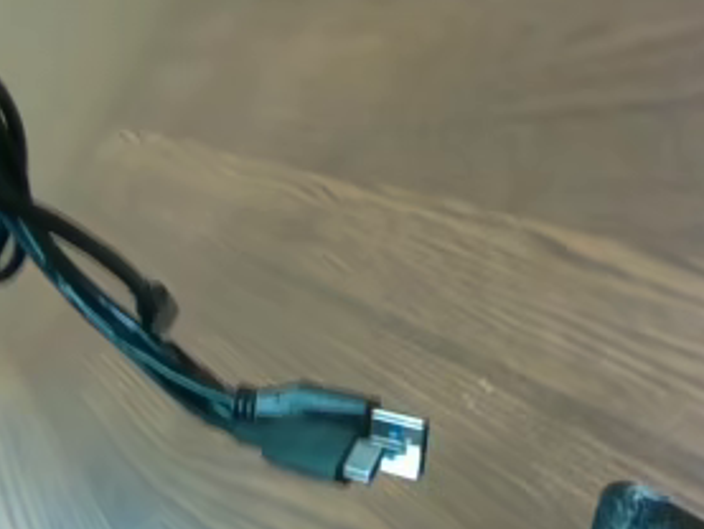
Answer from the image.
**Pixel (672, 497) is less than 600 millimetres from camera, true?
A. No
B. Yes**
B

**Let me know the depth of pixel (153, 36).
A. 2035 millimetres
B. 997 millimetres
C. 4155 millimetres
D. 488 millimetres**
B

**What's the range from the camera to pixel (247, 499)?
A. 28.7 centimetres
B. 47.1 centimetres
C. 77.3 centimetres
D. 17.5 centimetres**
B

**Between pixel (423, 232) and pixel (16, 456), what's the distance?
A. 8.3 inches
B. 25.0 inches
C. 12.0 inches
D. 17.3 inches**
D

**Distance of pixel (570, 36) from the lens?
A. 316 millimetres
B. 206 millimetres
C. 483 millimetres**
C

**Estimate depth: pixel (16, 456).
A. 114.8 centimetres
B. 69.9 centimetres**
B

